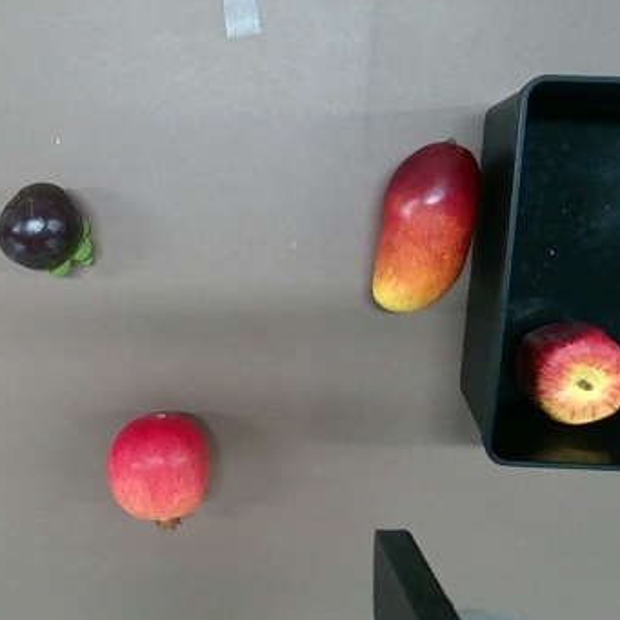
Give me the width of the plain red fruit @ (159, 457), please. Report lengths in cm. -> 7.4 centimeters.
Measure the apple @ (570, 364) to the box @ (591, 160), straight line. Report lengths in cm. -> 15.0 centimeters.
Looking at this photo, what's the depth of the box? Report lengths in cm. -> 50.1 centimeters.
